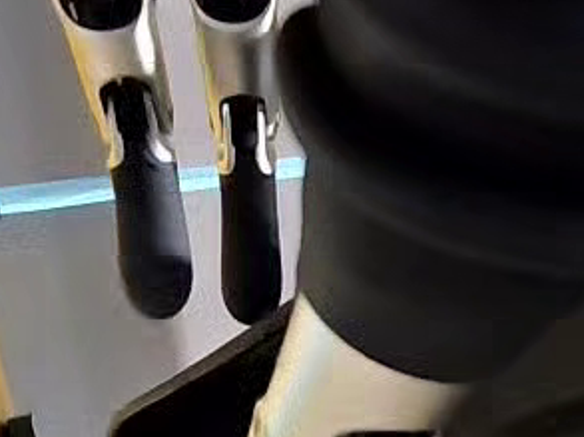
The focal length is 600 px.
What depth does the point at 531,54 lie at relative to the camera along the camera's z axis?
2.06 inches

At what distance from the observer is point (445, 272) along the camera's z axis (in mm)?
69

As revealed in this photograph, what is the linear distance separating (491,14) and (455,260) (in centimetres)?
2.6

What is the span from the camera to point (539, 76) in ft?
0.17

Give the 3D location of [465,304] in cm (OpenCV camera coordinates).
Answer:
(2.1, 1.0, 7.1)

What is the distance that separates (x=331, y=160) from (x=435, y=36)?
0.055 ft

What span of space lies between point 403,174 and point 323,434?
5.9 centimetres

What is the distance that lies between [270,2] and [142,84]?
1.36 inches

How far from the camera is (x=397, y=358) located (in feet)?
0.27

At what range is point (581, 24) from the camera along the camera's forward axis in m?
0.05

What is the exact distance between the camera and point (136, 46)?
13.6cm

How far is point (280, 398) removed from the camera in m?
0.11

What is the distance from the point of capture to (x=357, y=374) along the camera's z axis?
3.52 inches

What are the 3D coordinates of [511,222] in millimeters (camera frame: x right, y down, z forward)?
(22, 0, 60)

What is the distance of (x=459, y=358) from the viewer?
3.11 inches

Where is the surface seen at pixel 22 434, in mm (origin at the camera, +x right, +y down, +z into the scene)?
(-247, 198, 543)
